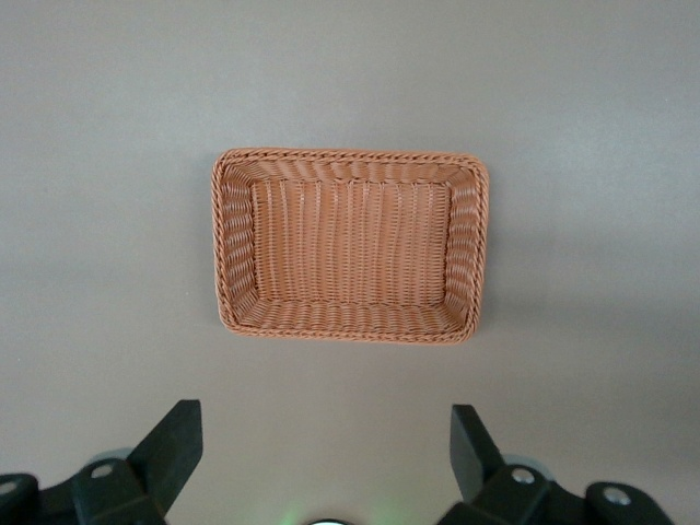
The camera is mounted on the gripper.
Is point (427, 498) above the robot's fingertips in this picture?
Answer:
no
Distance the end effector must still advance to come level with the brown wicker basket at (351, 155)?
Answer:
369 mm
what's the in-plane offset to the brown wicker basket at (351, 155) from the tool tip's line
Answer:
7 mm to the right, then 166 mm up
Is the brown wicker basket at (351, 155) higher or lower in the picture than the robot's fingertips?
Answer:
higher
